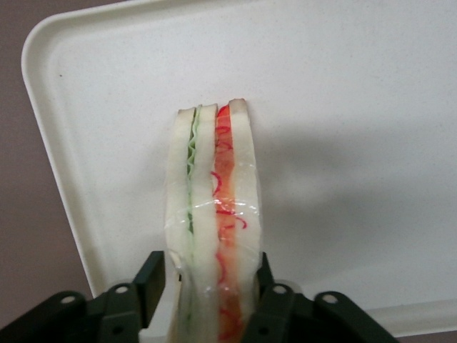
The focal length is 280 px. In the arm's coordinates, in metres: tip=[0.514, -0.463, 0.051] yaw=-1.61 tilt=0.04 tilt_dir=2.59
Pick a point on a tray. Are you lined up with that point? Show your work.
Tray: at (346, 82)
Spot straight below the gripper: (209, 263)
Offset right in the picture ≈ 0.091 m
Offset up in the picture ≈ 0.108 m
Picture right, in the arm's axes = (cos(yaw), sin(yaw)) = (cos(-1.61), sin(-1.61)) = (-0.039, -0.999)
Picture up, in the arm's axes = (-sin(yaw), cos(yaw)) = (0.999, -0.039)
Move = offset right · picture right + offset up · picture up = 0.091 · (-0.039, -0.999) + 0.108 · (0.999, -0.039) = (0.104, -0.095) m
Goal = tip + move = (0.514, -0.463) + (0.104, -0.095) = (0.618, -0.558) m
Distance to move = √(0.104² + (-0.095)²) = 0.141 m
Lined up (within 0.02 m)? 0.141 ≥ 0.02, so no
